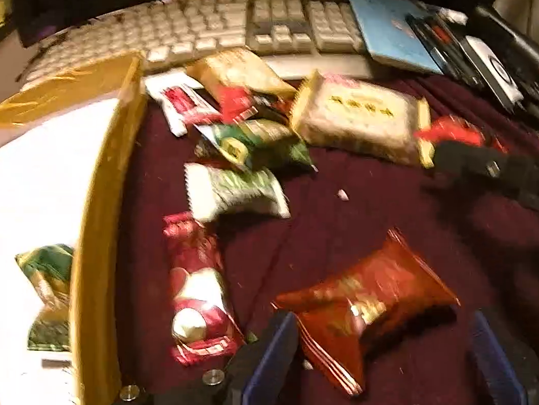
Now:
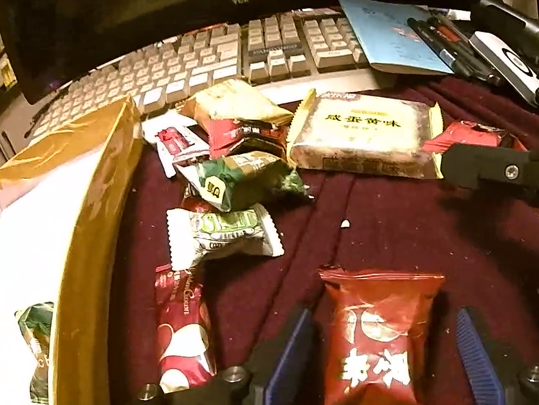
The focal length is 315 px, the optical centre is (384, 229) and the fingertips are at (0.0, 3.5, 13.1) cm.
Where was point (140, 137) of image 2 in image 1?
[146, 93]
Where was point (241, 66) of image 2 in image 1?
[247, 36]
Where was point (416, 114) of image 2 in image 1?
[407, 106]
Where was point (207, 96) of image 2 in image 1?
[218, 62]
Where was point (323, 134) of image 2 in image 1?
[326, 113]
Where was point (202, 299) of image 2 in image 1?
[217, 248]
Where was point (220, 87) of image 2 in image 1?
[231, 55]
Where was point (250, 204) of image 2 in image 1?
[261, 168]
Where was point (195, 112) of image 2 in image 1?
[202, 75]
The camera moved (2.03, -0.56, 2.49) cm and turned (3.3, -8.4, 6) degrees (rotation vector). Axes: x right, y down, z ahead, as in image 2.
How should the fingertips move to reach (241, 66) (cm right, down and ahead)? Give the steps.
In image 1: (247, 36)
Lens distortion: too large to triangulate
Depth ~ 23.8 cm
Right of the camera ~ -13.1 cm
Down from the camera ~ -14.8 cm
From the fingertips = (right, down, depth) - fingertips = (-13.1, -14.8, 23.8) - (0.0, 3.5, 13.1) = (-13.1, -18.3, 10.7) cm
Would the fingertips close on that exact spot? no
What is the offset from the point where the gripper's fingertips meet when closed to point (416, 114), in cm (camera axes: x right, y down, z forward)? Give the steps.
In image 1: (407, 106)
Lens distortion: small
Without the rotation = (407, 106) rotated by (-3.3, 8.4, -6) degrees = (441, 120)
Parallax in x = 441 - 416 = 25 px
Pixels from centre = 441 - 384 = 57 px
Depth = (focal length * move right - pixels from centre * move ahead) / parallax = (315 * 2.03 - 57 * 2.49) / 25 = (639.45 - 141.93) / 25 = 497.52 / 25 = 19.9 cm
Right of the camera ~ 2.1 cm
Down from the camera ~ -7.6 cm
From the fingertips = (right, down, depth) - fingertips = (2.1, -7.6, 19.9) - (0.0, 3.5, 13.1) = (2.1, -11.1, 6.8) cm
Would the fingertips close on that exact spot? no
